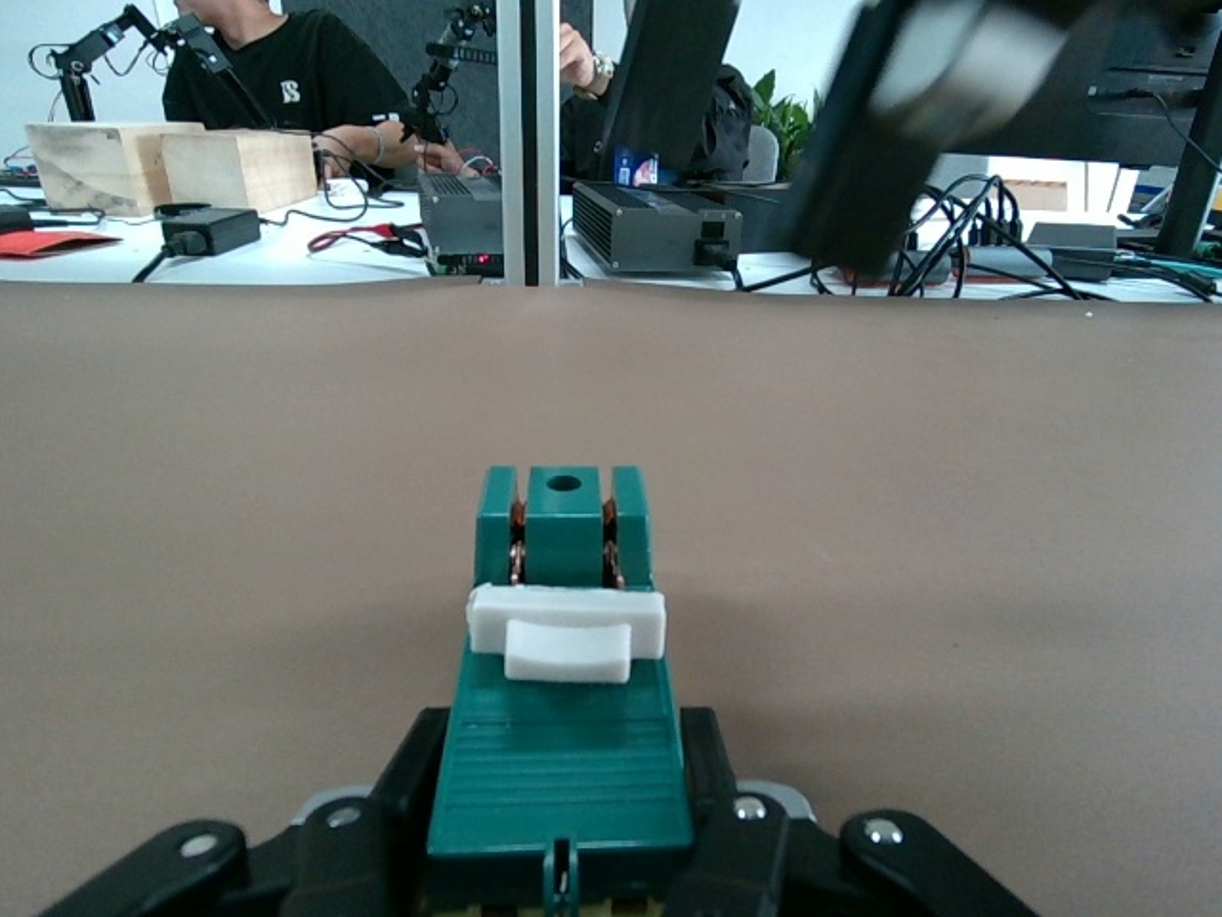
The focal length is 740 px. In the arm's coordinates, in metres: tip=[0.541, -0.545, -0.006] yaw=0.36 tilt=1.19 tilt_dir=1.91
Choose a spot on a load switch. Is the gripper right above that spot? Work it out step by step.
Load switch: at (560, 746)
Going straight down, the gripper lands at: (570, 746)
Error right in the picture ~ -0.001 m
Error up in the picture ~ -0.024 m
Picture right, in the arm's axes = (cos(yaw), sin(yaw)) = (cos(0.36), sin(0.36)) = (0.936, 0.352)
Picture up, in the arm's axes = (-sin(yaw), cos(yaw)) = (-0.352, 0.936)
Move = error right * picture right + error up * picture up = -0.001 * (0.936, 0.352) + (-0.024) * (-0.352, 0.936) = (0.008, -0.023) m
New position = tip + move = (0.541, -0.545) + (0.008, -0.023) = (0.549, -0.568) m
Length of the move = sqrt(0.008**2 + (-0.023)**2) = 0.024 m
Lined up (within 0.02 m)? 0.024 >= 0.02, so no
